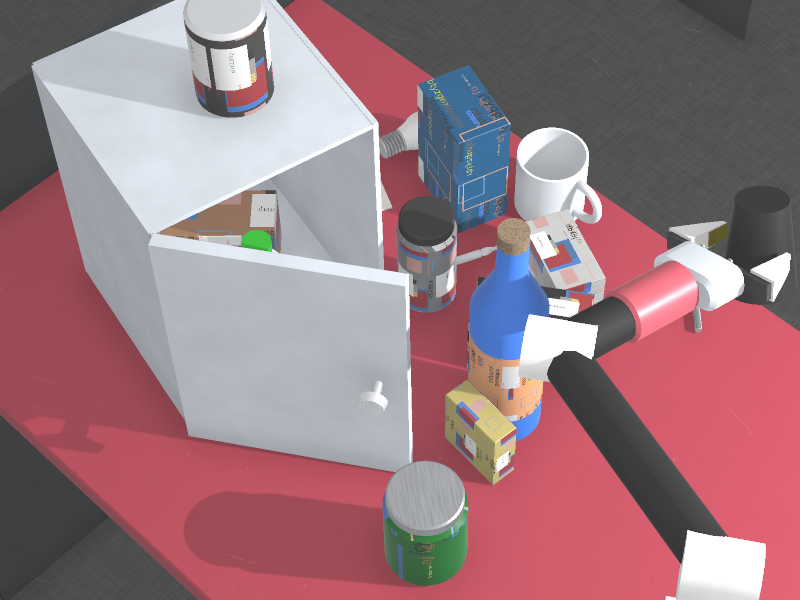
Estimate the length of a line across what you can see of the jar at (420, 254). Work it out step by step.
True span ≈ 6.1 cm
Endpoints: (397, 254), (456, 254)
Span in pixels = 456 − 397 = 59 px
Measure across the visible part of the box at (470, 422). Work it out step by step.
True span ≈ 10.0 cm
Endpoints: (445, 397), (513, 465)
Span in pixels = √((513 − 445)² + (465 − 397)²) = 96 px
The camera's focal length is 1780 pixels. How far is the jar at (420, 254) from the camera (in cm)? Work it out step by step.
Distance = focal length × true span / span in pixels = 1780 × 6.1 / 59 = 184.0 cm
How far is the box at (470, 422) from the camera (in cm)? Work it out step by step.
Distance = focal length × true span / span in pixels = 1780 × 10.0 / 96 = 185.4 cm
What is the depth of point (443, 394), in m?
1.857
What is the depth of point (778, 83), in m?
3.098
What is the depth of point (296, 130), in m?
1.647
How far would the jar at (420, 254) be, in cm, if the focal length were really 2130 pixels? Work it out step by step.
Distance = focal length × true span / span in pixels = 2130 × 6.1 / 59 = 220.2 cm
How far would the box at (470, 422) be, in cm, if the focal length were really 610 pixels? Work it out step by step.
Distance = focal length × true span / span in pixels = 610 × 10.0 / 96 = 63.5 cm
